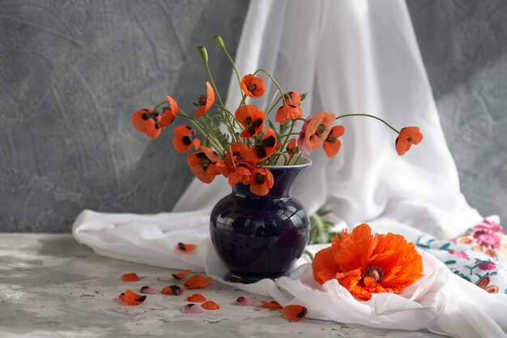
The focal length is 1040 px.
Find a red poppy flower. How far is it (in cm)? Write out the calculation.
Pixel: (368, 263)
Edges: (313, 261), (422, 264)
Span in the image = sqrt((422 - 313)^2 + (264 - 261)^2) = 109 px
Physical span ≈ 13.8 cm
Distance = focal length * physical span / span in the image = 1040 * 13.8 / 109 = 131.7 cm
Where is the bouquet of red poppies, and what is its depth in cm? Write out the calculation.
Pixel: (251, 130)
Edges: (132, 123), (421, 138)
Span in the image = sqrt((421 - 132)^2 + (138 - 123)^2) = 289 px
Physical span ≈ 37.3 cm
Distance = focal length * physical span / span in the image = 1040 * 37.3 / 289 = 134.2 cm
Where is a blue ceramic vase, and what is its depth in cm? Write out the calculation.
Pixel: (262, 227)
Edges: (229, 279), (304, 157)
Span in the image = sqrt((304 - 229)^2 + (279 - 157)^2) = 143 px
Physical span ≈ 19.2 cm
Distance = focal length * physical span / span in the image = 1040 * 19.2 / 143 = 139.6 cm
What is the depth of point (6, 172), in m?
1.712
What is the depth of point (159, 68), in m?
1.752
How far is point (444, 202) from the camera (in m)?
1.781
